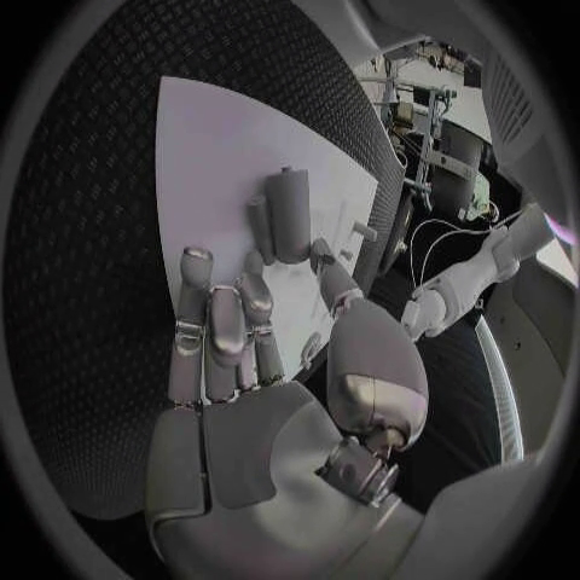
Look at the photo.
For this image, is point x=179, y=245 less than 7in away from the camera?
yes
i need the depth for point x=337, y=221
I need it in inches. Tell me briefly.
The distance between the lens and point x=337, y=221 is 9in.
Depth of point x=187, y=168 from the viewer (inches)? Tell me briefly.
Point x=187, y=168 lies at roughly 3in from the camera.
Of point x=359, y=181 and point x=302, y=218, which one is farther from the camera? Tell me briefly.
Looking at point x=302, y=218 and point x=359, y=181, the one further back is point x=359, y=181.
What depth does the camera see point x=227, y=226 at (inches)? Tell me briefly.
Point x=227, y=226 appears at a camera distance of 4in.
